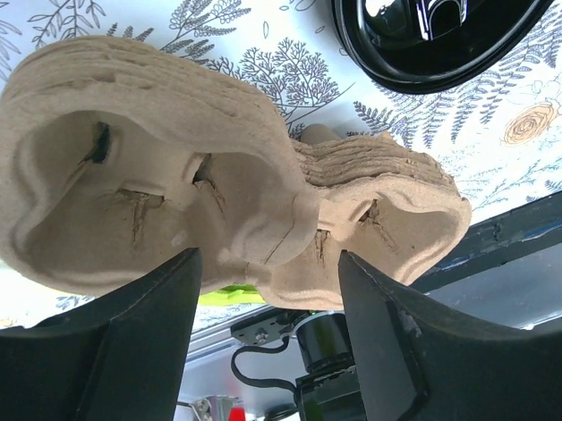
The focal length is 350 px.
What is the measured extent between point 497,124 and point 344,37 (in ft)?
0.535

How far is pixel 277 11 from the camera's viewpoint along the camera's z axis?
15.2 centimetres

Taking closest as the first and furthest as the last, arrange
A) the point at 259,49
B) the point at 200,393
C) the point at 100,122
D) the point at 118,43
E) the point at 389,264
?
the point at 118,43, the point at 100,122, the point at 259,49, the point at 389,264, the point at 200,393

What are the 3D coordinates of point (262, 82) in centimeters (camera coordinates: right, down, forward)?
(-0.9, -6.4, 17.6)

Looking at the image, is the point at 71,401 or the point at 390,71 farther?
the point at 390,71

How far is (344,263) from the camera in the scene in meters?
0.140

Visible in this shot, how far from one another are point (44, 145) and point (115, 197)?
0.188 feet

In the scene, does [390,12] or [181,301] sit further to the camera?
[390,12]

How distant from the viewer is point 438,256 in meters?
0.196

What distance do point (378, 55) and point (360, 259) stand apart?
0.261 ft

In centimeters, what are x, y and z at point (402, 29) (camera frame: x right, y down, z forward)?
(5.3, -7.9, 15.4)

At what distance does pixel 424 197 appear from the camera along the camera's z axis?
0.151m

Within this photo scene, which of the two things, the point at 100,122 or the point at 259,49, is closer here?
the point at 100,122

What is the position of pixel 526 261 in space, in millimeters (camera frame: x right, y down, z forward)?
(314, 65, 450)

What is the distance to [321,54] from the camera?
6.80 inches

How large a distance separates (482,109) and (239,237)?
181mm

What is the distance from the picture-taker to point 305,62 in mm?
174

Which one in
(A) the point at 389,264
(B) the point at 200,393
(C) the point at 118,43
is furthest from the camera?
(B) the point at 200,393

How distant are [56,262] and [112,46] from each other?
0.296ft

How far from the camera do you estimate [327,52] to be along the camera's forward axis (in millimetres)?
172

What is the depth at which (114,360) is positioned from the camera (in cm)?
6.8

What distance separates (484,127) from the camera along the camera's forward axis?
0.785ft

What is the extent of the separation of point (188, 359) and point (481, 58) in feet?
1.454
